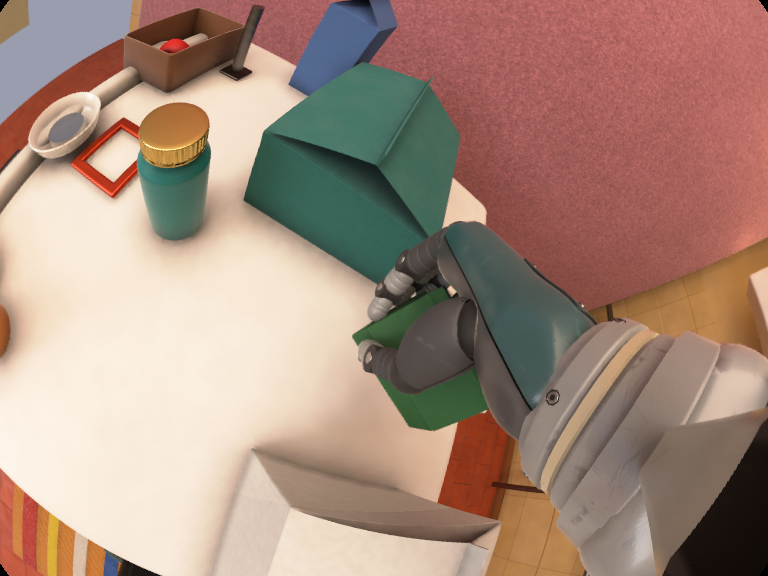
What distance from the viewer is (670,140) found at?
1.608 ft

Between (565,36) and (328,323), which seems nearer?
(328,323)

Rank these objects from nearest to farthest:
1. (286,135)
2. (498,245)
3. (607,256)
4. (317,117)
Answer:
(498,245) < (286,135) < (317,117) < (607,256)

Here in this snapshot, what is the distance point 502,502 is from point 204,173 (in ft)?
6.863

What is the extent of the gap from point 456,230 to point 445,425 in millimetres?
132

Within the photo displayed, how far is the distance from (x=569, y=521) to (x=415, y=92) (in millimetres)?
413

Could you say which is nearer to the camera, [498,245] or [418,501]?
[498,245]

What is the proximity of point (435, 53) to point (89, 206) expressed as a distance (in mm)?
859

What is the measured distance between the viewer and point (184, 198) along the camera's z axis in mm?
185

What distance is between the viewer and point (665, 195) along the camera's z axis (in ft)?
2.107

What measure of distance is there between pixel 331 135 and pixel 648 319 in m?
1.924

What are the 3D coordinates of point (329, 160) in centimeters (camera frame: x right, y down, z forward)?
(-4.8, -11.2, 23.1)

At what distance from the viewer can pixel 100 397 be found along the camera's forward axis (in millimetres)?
151

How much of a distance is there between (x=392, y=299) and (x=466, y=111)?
2.698 ft

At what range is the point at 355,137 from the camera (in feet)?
0.743

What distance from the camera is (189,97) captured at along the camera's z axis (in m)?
0.280

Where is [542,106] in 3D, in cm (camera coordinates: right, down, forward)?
(47.2, -54.0, 63.6)

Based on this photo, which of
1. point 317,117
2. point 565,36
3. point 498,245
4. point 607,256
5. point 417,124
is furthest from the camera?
point 607,256

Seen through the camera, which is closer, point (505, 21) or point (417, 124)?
point (417, 124)

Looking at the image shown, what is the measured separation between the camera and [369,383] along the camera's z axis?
0.312 metres

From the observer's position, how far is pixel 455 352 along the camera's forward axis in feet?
0.318

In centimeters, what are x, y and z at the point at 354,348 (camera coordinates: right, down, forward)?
(-3.3, 6.8, 31.6)

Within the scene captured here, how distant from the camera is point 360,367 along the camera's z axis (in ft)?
1.024
